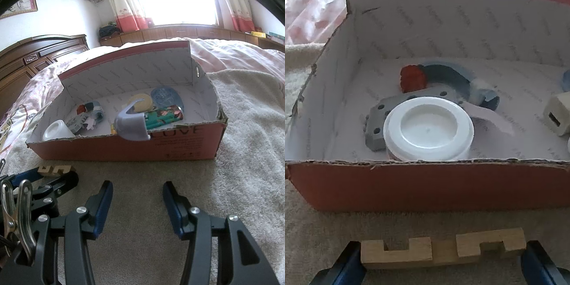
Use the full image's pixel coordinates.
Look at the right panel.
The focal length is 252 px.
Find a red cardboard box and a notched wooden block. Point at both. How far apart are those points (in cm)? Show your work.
Red cardboard box: pixel (486, 185), depth: about 11.2 cm
Notched wooden block: pixel (440, 251), depth: about 11.0 cm
Gap in the image plane: about 3.6 cm
Depth gap = 11.2 - 11.0 = 0.2 cm
Straight-line distance = sqrt(gap in the image plane^2 + depth gap^2) = sqrt(3.6^2 + 0.2^2) = 3.6 cm
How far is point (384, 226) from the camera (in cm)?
13.4
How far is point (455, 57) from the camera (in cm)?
22.8
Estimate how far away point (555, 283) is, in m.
0.080
